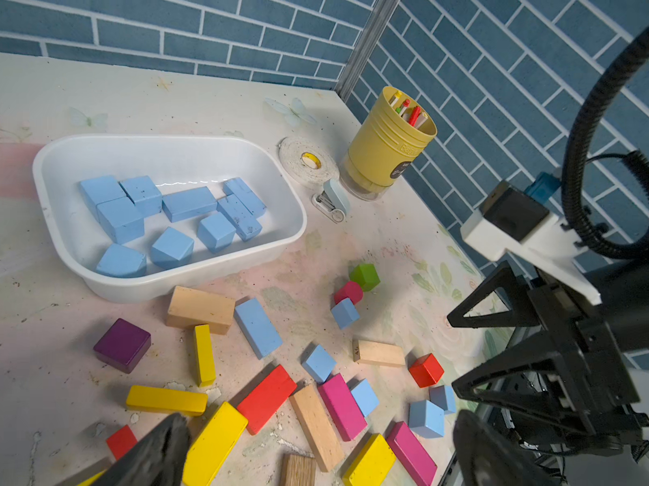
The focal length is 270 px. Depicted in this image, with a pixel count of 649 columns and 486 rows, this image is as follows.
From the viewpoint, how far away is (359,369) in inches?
13.56

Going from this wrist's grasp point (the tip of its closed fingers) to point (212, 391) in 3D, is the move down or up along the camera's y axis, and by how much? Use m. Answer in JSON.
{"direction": "down", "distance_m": 0.078}

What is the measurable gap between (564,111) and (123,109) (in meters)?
0.742

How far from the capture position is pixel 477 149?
643 mm

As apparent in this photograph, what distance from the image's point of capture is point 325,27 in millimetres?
651

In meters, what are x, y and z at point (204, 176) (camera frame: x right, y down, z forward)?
(-0.163, -0.082, 0.371)

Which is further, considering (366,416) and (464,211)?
(464,211)

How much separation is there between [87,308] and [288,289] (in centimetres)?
20.4

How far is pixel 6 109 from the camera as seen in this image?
310mm

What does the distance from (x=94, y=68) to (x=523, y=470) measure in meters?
0.592

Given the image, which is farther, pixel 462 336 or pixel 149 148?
pixel 462 336

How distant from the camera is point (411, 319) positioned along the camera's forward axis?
43.9 centimetres

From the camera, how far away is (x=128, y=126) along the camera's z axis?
379 millimetres

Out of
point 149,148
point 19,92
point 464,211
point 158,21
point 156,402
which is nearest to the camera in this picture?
point 156,402

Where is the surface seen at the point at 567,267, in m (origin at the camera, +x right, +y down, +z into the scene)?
(0.162, 0.016, 0.184)

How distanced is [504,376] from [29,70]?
61.2 centimetres

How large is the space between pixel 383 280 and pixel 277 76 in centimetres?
51.8

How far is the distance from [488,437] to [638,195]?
663mm

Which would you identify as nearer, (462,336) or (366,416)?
(366,416)

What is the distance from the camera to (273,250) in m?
0.326

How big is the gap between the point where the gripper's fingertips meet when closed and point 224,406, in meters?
0.180

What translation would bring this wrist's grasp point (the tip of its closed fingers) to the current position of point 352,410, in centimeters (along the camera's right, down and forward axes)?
(3.2, 11.9, 20.3)

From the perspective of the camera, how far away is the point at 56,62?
1.253 feet

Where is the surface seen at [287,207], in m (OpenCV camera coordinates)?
(-0.051, -0.044, 0.373)

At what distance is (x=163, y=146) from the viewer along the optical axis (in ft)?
1.017

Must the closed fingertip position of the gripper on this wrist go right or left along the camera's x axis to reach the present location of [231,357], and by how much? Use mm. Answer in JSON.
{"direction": "left", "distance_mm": 97}

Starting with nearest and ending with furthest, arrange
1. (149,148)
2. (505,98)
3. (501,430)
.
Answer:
(149,148)
(501,430)
(505,98)
